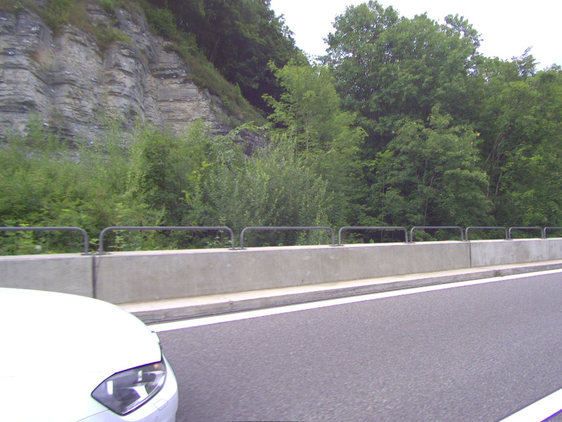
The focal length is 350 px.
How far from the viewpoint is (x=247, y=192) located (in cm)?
1093

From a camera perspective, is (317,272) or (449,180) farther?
(449,180)

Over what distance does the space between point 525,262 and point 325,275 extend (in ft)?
23.2

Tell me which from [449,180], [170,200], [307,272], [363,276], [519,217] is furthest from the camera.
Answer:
[519,217]

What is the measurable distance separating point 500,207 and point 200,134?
2273 cm

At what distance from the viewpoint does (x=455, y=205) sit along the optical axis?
963 inches

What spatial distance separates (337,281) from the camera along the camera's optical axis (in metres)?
7.07

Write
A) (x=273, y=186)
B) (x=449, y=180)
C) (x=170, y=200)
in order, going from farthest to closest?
(x=449, y=180), (x=170, y=200), (x=273, y=186)

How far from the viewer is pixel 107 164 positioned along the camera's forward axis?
10.9 m

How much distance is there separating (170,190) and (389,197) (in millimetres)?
14507

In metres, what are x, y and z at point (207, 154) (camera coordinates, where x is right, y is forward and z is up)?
(-2.97, 13.84, 2.18)

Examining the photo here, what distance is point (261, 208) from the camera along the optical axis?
394 inches

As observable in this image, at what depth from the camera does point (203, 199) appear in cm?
1337

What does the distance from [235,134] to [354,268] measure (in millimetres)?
9334

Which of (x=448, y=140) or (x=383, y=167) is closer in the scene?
(x=448, y=140)

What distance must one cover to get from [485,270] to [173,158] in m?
10.7

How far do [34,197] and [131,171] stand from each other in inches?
123

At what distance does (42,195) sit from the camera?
316 inches

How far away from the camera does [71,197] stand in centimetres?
870

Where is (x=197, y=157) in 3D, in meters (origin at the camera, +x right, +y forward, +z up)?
(-3.28, 13.45, 2.02)

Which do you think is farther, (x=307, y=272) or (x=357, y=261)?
(x=357, y=261)

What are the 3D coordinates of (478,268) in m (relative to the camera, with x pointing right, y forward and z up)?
(5.09, 9.12, -1.42)

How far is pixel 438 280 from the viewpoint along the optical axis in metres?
8.04
